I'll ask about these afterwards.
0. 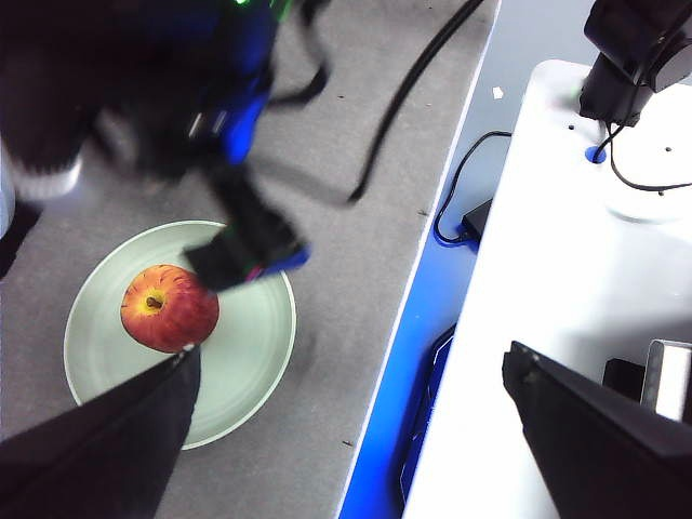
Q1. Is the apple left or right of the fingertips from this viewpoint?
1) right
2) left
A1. 2

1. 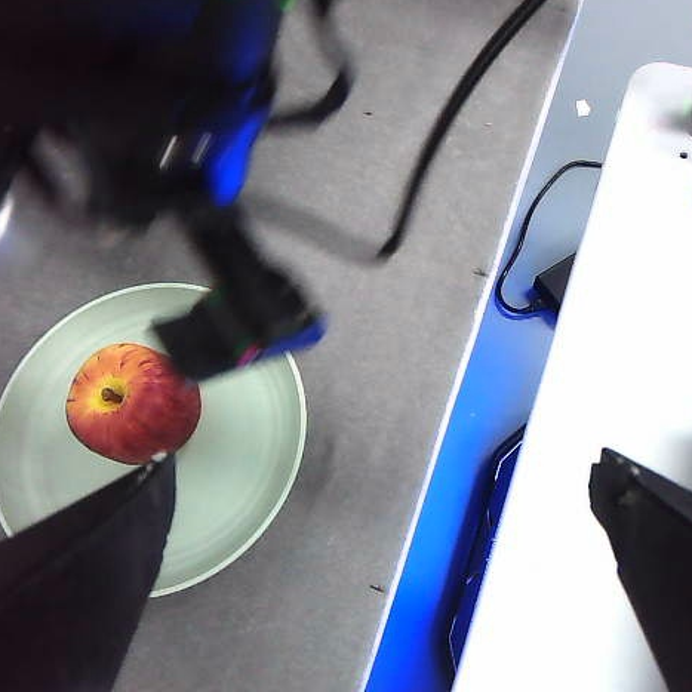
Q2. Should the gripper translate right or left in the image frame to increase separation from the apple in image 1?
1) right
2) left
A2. 1

